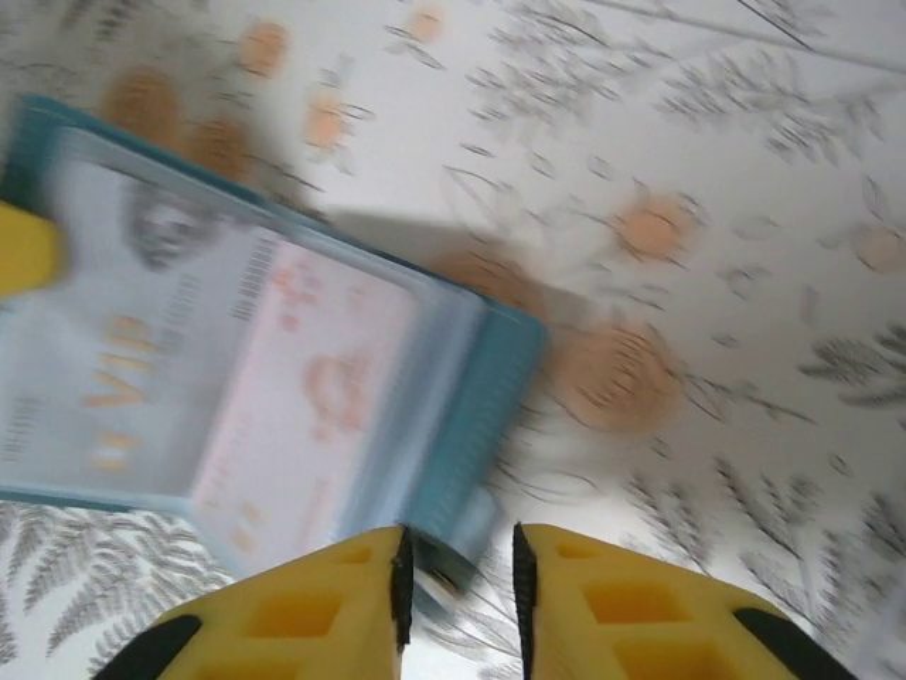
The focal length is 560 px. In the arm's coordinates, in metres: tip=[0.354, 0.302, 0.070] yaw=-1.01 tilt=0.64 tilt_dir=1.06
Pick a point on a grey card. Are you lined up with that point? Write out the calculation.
Grey card: at (126, 383)
Where the gripper would land, going straight down: (530, 497)
Gap right in the picture ~ -0.103 m
Gap up in the picture ~ 0.032 m
Picture right, in the arm's axes = (cos(yaw), sin(yaw)) = (cos(-1.01), sin(-1.01)) = (0.532, -0.847)
Picture up, in the arm's axes = (-sin(yaw), cos(yaw)) = (0.847, 0.532)
Move = gap right * picture right + gap up * picture up = -0.103 * (0.532, -0.847) + 0.032 * (0.847, 0.532) = (-0.028, 0.104) m
Goal = tip + move = (0.354, 0.302) + (-0.028, 0.104) = (0.326, 0.406) m
Length of the move = sqrt((-0.028)**2 + 0.104**2) = 0.108 m
Lined up (within 0.02 m)? 0.108 >= 0.02, so no
